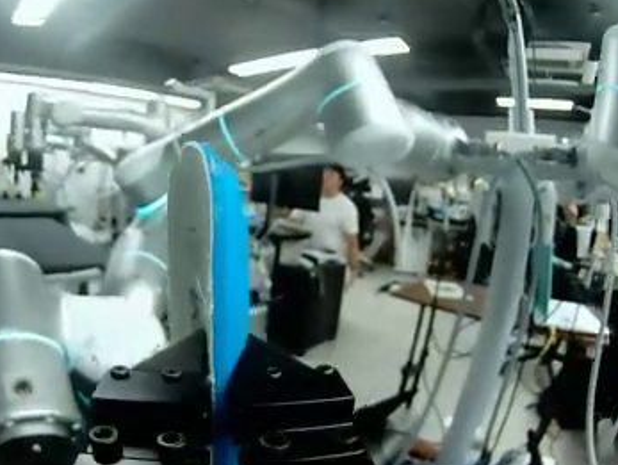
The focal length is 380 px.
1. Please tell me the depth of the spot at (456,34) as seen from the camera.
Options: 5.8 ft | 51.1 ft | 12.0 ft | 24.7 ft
12.0 ft
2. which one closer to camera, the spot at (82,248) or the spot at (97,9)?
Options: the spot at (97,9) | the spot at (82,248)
the spot at (82,248)
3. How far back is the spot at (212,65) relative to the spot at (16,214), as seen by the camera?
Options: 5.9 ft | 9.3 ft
9.3 ft
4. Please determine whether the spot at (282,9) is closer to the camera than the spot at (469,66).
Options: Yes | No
Yes
